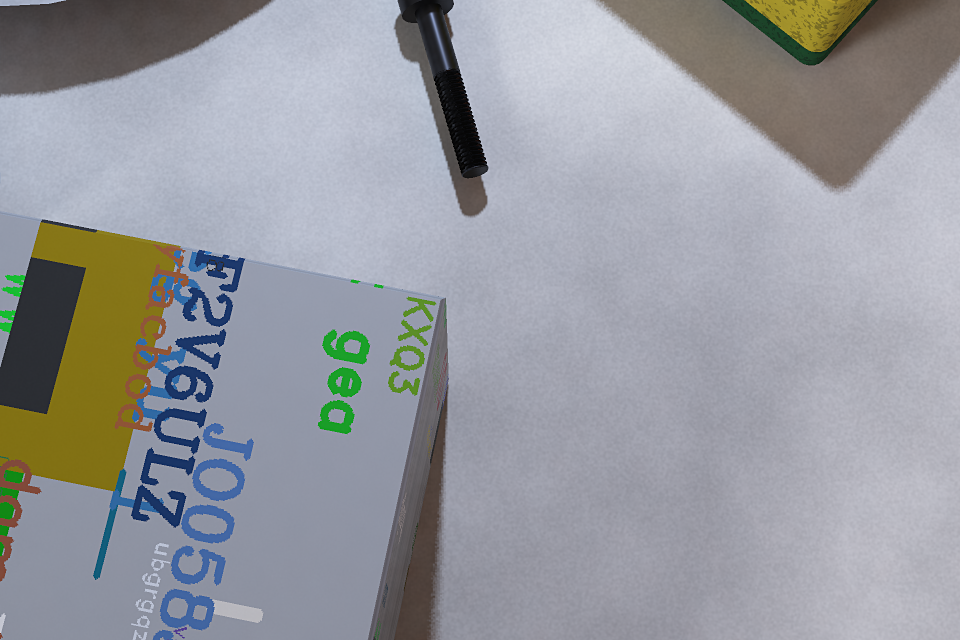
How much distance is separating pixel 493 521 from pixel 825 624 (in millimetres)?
68

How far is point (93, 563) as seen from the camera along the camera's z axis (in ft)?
1.00

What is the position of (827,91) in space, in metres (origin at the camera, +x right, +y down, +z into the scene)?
(0.074, -0.049, 0.394)

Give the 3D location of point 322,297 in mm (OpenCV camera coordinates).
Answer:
(-27, -4, 317)

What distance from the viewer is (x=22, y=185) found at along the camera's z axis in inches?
15.24

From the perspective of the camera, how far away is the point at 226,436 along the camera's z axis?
31.1 centimetres

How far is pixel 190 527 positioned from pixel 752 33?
0.17 meters

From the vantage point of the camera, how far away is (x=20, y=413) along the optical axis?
1.022 ft

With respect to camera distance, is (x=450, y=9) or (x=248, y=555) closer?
(x=248, y=555)

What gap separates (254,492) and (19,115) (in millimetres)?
125

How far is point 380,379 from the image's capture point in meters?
0.31

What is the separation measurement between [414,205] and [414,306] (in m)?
0.07

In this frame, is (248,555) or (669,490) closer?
(248,555)

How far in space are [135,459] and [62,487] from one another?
13mm

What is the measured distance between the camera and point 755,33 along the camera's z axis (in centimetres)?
39.8

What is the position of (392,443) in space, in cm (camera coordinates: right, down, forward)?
(-1.5, 2.1, 31.1)

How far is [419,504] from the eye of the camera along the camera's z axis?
0.36 m

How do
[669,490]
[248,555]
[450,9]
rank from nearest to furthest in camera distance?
1. [248,555]
2. [669,490]
3. [450,9]

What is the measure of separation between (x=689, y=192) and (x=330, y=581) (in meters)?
0.13

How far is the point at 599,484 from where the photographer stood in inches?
14.61

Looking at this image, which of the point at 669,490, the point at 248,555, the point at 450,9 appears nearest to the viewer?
the point at 248,555

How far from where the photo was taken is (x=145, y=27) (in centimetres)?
39.7
